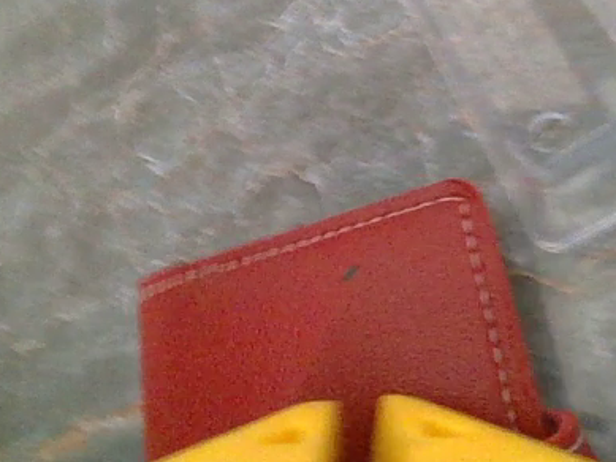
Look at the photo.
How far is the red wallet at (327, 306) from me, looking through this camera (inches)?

4.2 inches

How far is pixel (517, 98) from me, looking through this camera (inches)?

4.1 inches

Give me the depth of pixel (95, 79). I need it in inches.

6.7 inches

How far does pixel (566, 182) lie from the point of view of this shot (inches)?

3.8 inches

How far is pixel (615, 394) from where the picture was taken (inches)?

3.4 inches

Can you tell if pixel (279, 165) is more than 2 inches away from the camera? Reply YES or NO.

YES

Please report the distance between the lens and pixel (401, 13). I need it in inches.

4.8 inches

